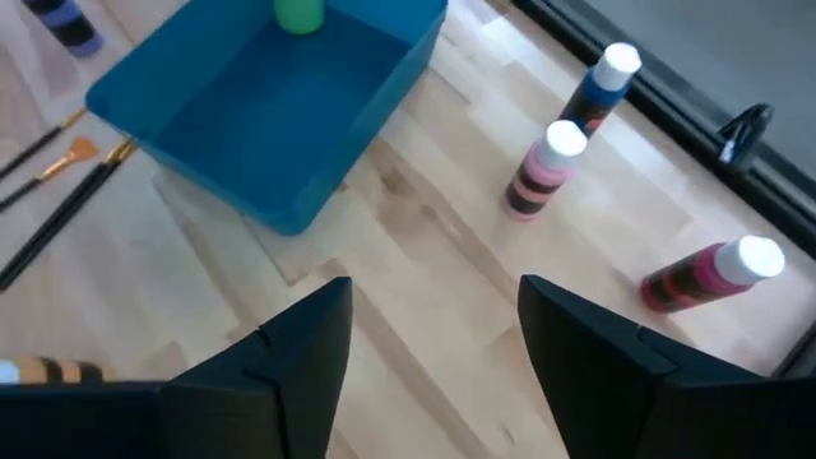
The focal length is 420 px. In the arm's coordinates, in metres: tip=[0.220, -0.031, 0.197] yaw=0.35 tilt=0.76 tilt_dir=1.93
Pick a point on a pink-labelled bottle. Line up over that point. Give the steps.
Pink-labelled bottle: at (718, 273)
Going straight down, the gripper lands at: (424, 365)
Error right in the picture ~ 0.184 m
Error up in the picture ~ 0.049 m
Picture right, in the arm's axes = (cos(yaw), sin(yaw)) = (cos(0.35), sin(0.35)) = (0.939, 0.343)
Picture up, in the arm's axes = (-sin(yaw), cos(yaw)) = (-0.343, 0.939)
Move = error right * picture right + error up * picture up = 0.184 * (0.939, 0.343) + 0.049 * (-0.343, 0.939) = (0.156, 0.109) m
Goal = tip + move = (0.220, -0.031) + (0.156, 0.109) = (0.376, 0.078) m
Length of the move = sqrt(0.156**2 + 0.109**2) = 0.190 m
Already lined up (within 0.02 m)? 0.190 >= 0.02, so no
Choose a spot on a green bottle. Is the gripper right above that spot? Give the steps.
Green bottle: at (298, 24)
Going straight down, the gripper lands at: (424, 365)
Error right in the picture ~ -0.119 m
Error up in the picture ~ 0.318 m
Picture right, in the arm's axes = (cos(yaw), sin(yaw)) = (cos(0.35), sin(0.35)) = (0.939, 0.343)
Picture up, in the arm's axes = (-sin(yaw), cos(yaw)) = (-0.343, 0.939)
Move = error right * picture right + error up * picture up = -0.119 * (0.939, 0.343) + 0.318 * (-0.343, 0.939) = (-0.221, 0.258) m
Goal = tip + move = (0.220, -0.031) + (-0.221, 0.258) = (-0.001, 0.227) m
Length of the move = sqrt((-0.221)**2 + 0.258**2) = 0.340 m
Lined up (within 0.02 m)? 0.340 >= 0.02, so no
